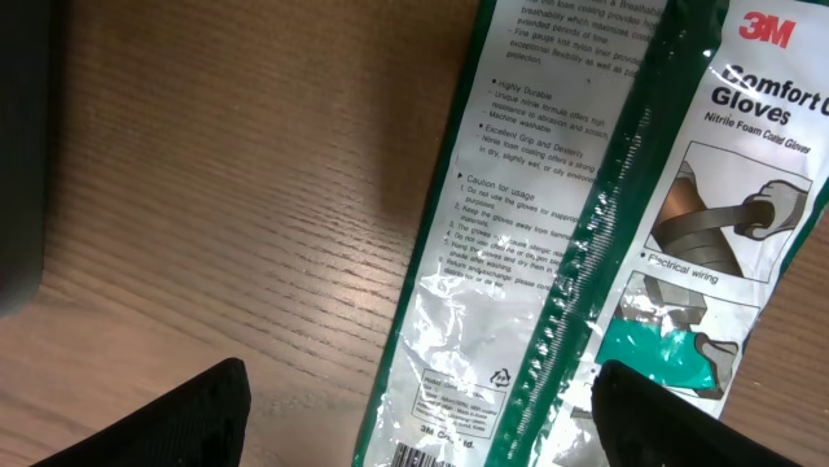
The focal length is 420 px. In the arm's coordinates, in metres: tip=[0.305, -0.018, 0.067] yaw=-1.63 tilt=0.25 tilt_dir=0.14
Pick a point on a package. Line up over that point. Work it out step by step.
Package: at (628, 195)
Going straight down, the gripper lands at: (425, 286)
Offset right in the picture ≈ 0.069 m
Offset up in the picture ≈ 0.037 m
Picture right, in the arm's axes = (cos(yaw), sin(yaw)) = (cos(-1.63), sin(-1.63)) = (-0.059, -0.998)
Picture up, in the arm's axes = (-sin(yaw), cos(yaw)) = (0.998, -0.059)
Move = offset right × picture right + offset up × picture up = 0.069 × (-0.059, -0.998) + 0.037 × (0.998, -0.059) = (0.033, -0.071) m
Target = tip + move = (0.305, -0.018) + (0.033, -0.071) = (0.338, -0.089) m
Distance to move = √(0.033² + (-0.071)²) = 0.078 m
Lined up before moving (within 0.02 m)? 0.078 ≥ 0.02, so no
